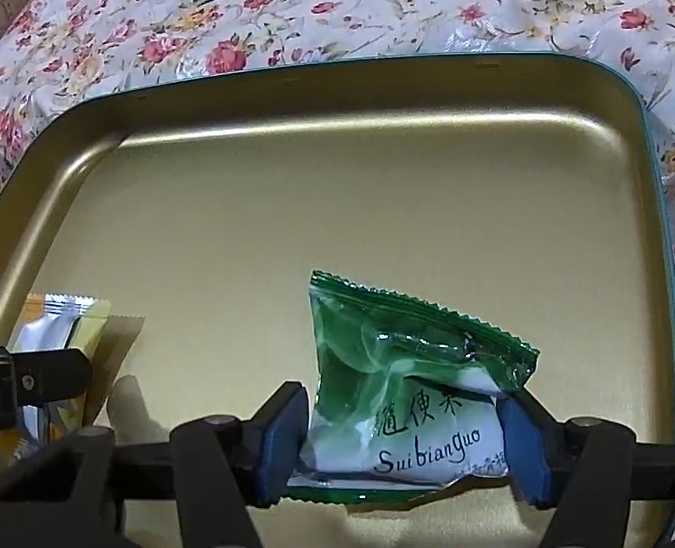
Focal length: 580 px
(1) Pixel <155, 150> from pixel <641, 323>, distance (cm)? Roughly is fine. Digits only.
Solution: 25
(2) Pixel <623, 43> from pixel <106, 502>, distance (cm)? Roughly is fine. Digits only.
Solution: 24
(3) Pixel <184, 322> from pixel <520, 347>, distance (cm)? Roughly is fine. Digits only.
Solution: 15
(4) What's the depth to pixel <641, 323> (cm)? Roughly is fine. Digits only.
Solution: 17
(5) Depth check: which is nearer the camera, pixel <520, 347> or pixel <106, 502>?
Solution: pixel <106, 502>
